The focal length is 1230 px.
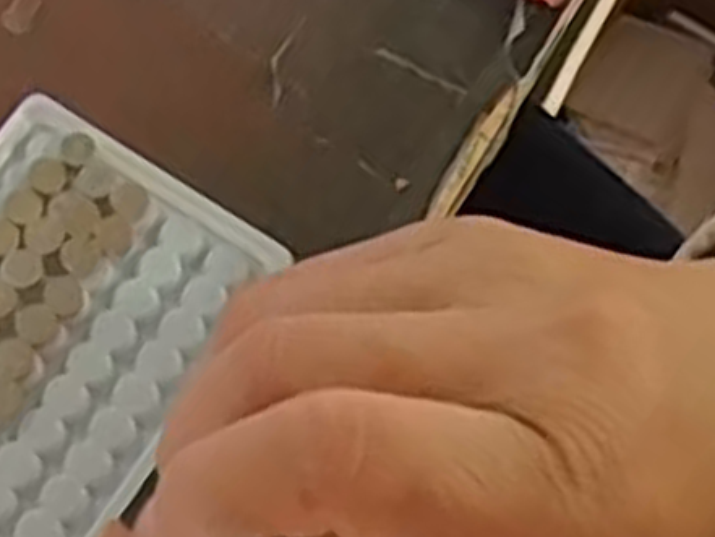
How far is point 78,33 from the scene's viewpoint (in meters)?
0.38

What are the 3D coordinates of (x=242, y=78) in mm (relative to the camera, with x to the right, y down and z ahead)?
(-36, -58, 382)

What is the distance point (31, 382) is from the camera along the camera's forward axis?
33.6cm

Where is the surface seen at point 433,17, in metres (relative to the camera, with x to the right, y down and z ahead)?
(0.023, -0.078, 0.396)

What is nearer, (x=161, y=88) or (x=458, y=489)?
(x=458, y=489)

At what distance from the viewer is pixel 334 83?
38.5 centimetres

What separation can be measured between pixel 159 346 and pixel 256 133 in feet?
0.24

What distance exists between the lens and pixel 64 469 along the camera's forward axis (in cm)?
33.2

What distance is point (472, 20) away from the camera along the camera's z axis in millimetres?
394

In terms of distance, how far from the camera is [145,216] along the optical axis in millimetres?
355

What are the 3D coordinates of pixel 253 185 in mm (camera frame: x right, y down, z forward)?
(-31, -25, 369)

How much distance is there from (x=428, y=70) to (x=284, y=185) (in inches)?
2.34

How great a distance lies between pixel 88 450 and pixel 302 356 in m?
0.16

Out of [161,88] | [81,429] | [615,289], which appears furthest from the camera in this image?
[161,88]

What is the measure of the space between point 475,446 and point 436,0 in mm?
244

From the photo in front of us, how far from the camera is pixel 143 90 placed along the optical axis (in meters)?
0.38

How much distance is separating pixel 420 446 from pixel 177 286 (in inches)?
7.42

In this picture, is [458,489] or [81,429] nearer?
[458,489]

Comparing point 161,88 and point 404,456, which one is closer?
point 404,456

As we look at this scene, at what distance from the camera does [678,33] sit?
3.755 ft

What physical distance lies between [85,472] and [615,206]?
0.30m

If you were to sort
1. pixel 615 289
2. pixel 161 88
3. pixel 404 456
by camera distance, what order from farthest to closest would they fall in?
1. pixel 161 88
2. pixel 615 289
3. pixel 404 456

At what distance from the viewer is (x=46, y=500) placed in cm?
32.9
